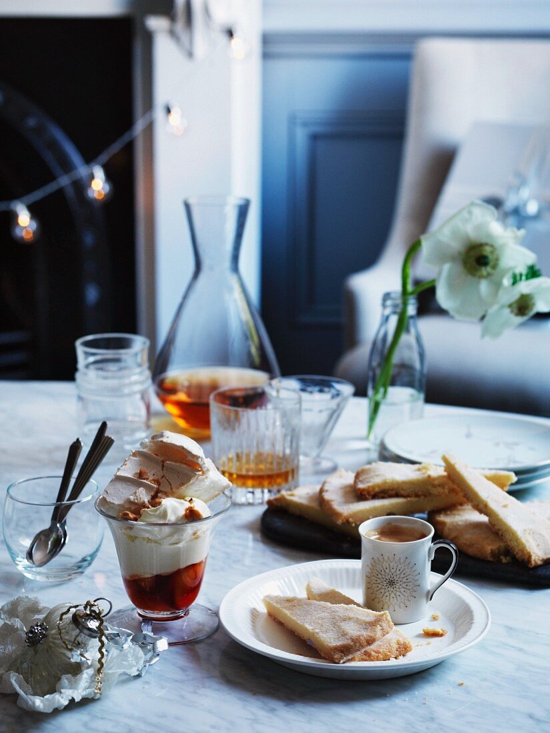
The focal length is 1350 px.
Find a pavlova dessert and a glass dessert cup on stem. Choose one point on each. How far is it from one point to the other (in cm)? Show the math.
Pavlova dessert: at (163, 521), depth ≈ 90.7 cm
Glass dessert cup on stem: at (166, 574), depth ≈ 93.0 cm
Offset across the image ≈ 3.9 cm
Depth offset = 93.0 − 90.7 = 2.3 cm
Straight-line distance = √(offset across the image² + depth offset²) = √(3.9² + 2.3²) = 4.5 cm
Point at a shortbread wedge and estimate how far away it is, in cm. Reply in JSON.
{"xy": [415, 481], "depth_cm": 110.0}
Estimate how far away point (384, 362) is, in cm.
133.5
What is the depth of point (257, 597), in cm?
97.6
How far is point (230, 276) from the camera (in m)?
1.394
